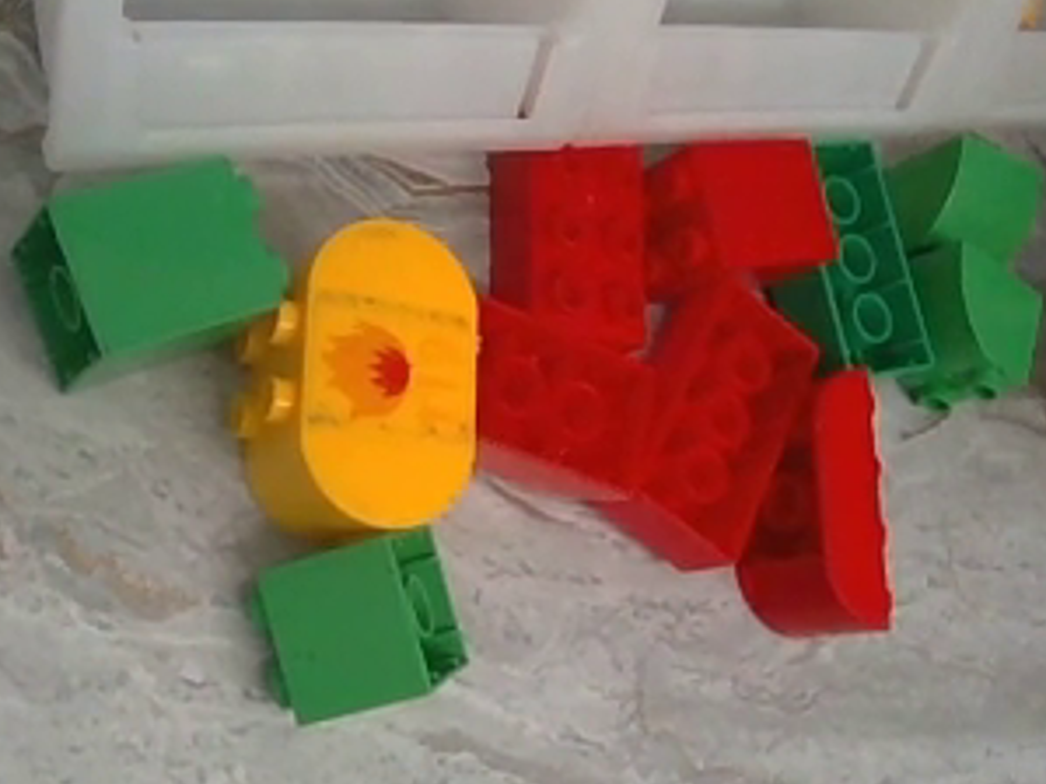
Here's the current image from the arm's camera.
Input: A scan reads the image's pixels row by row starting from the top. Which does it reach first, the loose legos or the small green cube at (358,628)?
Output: The loose legos
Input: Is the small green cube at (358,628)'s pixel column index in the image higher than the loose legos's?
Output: No
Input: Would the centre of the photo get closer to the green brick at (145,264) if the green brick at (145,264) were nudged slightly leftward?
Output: No
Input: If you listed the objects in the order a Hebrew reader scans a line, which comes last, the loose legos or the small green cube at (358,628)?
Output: The small green cube
